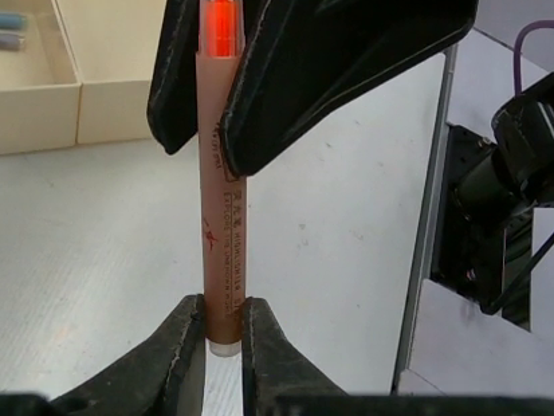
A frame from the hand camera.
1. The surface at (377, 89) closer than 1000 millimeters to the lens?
yes
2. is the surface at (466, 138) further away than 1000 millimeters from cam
no
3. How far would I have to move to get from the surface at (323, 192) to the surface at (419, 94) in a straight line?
206 millimeters
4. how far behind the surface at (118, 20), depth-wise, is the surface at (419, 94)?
118 millimeters
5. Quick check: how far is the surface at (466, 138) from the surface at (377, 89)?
109 millimeters
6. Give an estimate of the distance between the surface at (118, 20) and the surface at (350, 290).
322 millimeters
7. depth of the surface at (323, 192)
480 millimeters
